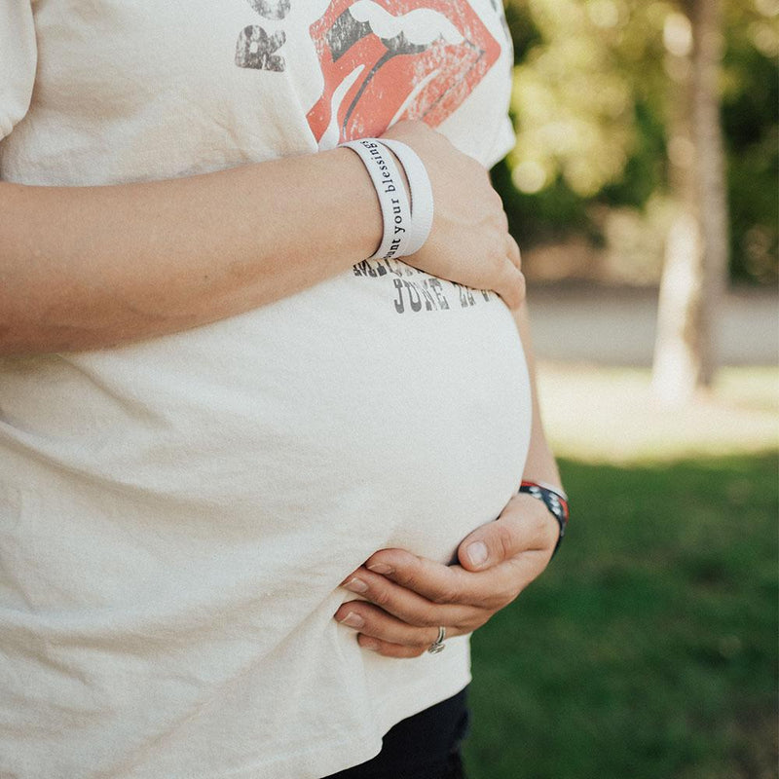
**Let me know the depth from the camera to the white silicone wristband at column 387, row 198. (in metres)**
Around 0.720 m.

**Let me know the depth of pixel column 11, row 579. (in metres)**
Around 0.695 m.

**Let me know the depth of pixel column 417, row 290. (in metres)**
Around 0.757 m.

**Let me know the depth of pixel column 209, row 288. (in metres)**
Around 0.677 m.

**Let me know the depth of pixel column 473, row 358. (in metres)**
Around 0.776 m.

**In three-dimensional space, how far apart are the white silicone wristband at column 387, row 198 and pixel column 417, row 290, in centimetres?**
Around 5.9 cm.

